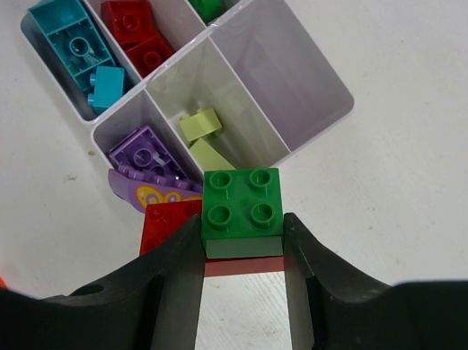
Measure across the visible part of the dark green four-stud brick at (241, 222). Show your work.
True size ≈ 3.6 cm
Edges: (240, 169), (243, 256)
Size in the image = √((243 − 240)² + (256 − 169)²) = 87 px
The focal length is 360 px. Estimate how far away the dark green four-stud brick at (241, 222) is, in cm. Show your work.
Distance = focal length × true size ÷ size in the image = 360 × 3.6 ÷ 87 = 14.9 cm
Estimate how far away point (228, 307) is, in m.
0.310
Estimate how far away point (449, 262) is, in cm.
36.2
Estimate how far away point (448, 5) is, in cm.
42.1
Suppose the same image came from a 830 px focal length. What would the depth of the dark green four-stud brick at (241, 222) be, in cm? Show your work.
Distance = focal length × true size ÷ size in the image = 830 × 3.6 ÷ 87 = 34.3 cm
